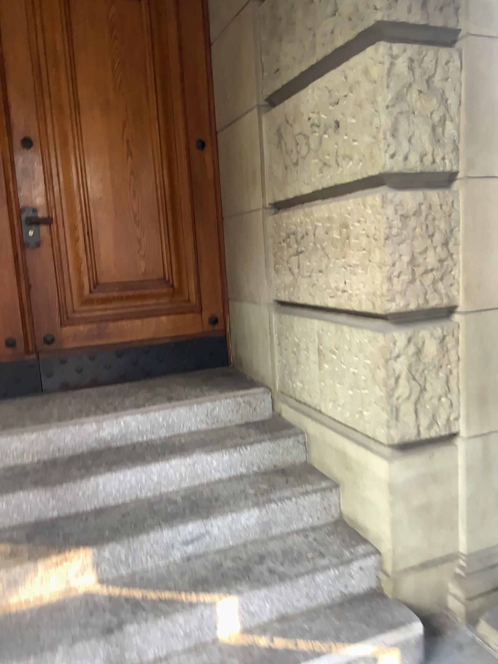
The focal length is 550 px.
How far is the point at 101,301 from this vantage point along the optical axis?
10.8 feet

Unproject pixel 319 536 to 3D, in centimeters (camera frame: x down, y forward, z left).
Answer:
(91, 236, -30)

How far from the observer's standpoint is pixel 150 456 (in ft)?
8.66

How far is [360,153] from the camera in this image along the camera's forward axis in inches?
82.1

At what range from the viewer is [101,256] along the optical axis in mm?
3270

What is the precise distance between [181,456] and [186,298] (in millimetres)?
1175

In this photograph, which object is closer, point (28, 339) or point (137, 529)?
point (137, 529)

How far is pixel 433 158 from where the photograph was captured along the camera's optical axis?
2051 mm

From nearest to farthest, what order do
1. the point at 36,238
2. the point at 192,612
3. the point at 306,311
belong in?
the point at 192,612, the point at 306,311, the point at 36,238

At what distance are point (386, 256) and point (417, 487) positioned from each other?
94 centimetres

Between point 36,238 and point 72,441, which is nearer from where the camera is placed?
point 72,441

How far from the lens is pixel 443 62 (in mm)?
2027

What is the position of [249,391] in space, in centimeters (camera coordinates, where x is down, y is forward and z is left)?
(37, 304, -1)

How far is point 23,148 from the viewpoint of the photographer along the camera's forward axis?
119 inches

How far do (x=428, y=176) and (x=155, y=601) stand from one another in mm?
1878

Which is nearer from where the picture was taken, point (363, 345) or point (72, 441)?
point (363, 345)

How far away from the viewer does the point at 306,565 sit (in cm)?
217

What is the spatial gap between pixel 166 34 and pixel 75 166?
96 cm

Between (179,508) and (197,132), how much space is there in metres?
2.21

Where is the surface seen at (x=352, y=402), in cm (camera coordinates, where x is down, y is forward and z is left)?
(33, 235, -45)

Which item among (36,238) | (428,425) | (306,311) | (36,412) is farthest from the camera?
(36,238)

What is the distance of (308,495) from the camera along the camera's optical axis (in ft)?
8.07

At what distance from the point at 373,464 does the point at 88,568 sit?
1.19 m
